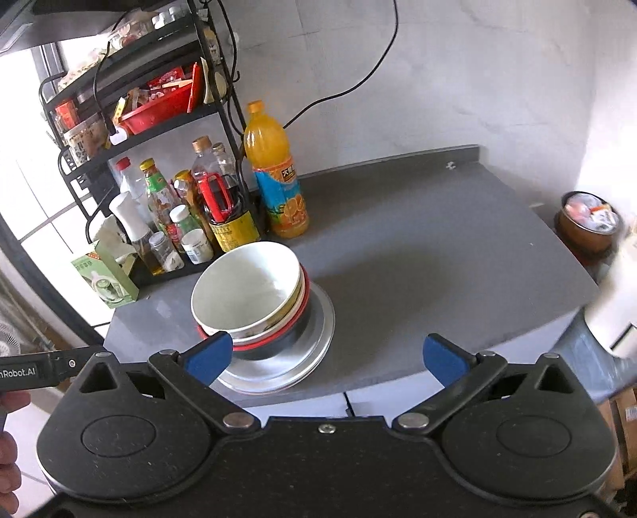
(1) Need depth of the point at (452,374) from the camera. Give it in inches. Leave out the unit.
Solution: 4.0
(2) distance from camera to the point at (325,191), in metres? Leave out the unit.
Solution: 0.759
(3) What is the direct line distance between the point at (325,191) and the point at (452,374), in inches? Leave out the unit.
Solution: 27.6
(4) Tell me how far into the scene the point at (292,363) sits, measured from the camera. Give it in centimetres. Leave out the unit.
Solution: 37.4
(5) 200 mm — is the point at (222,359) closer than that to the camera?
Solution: Yes
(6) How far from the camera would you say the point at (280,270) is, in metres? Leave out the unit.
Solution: 0.425
